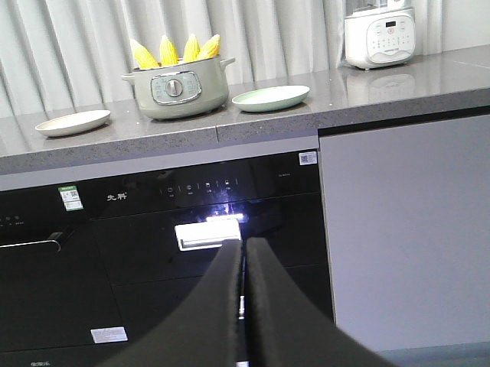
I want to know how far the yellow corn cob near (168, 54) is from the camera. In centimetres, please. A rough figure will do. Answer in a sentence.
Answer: The camera sees the yellow corn cob near (168, 54) at a depth of 107 cm.
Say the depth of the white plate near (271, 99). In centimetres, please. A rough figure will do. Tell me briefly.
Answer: The white plate near (271, 99) sits 101 cm from the camera.
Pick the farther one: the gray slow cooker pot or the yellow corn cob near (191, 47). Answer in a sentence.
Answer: Of the two, the gray slow cooker pot and the yellow corn cob near (191, 47), the farther is the yellow corn cob.
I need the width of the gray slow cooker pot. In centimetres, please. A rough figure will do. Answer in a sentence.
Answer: The width across the gray slow cooker pot works out to 12 cm.
